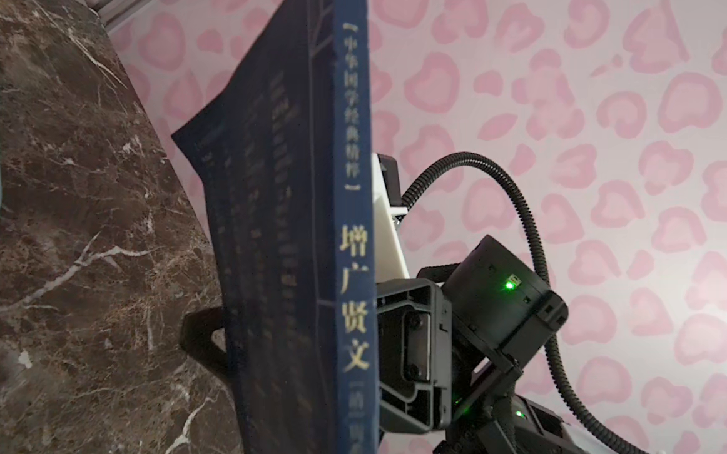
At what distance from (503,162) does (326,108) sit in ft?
1.75

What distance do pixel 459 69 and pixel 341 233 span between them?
1.770 feet

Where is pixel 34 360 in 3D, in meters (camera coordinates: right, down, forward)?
(-0.223, 0.085, 0.273)

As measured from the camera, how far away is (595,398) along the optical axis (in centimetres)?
59.1

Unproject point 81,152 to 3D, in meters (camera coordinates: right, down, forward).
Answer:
(-0.275, -0.067, 0.404)

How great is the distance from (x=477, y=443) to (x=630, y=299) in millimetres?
431

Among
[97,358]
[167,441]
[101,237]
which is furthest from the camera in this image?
[101,237]

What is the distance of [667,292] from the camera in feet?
1.87

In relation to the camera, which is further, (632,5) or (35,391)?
(632,5)

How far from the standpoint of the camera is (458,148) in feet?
1.90

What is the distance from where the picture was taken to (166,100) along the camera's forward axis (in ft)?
2.00

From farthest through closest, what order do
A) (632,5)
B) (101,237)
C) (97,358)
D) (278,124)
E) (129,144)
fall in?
(632,5) → (129,144) → (101,237) → (97,358) → (278,124)

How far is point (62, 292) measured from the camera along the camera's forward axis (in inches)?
12.49

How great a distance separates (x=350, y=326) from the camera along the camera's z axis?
7.9cm

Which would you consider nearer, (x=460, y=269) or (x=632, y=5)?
(x=460, y=269)

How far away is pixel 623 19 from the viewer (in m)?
0.55

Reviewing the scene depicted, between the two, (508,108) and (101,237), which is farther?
(508,108)

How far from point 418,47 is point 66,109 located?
1.354 ft

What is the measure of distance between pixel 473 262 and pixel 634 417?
48.6cm

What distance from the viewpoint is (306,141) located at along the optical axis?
9.0cm

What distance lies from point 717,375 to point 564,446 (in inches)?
18.49

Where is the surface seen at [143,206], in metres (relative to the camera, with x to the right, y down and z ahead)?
(-0.243, -0.020, 0.458)

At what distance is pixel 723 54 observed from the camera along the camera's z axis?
21.23 inches
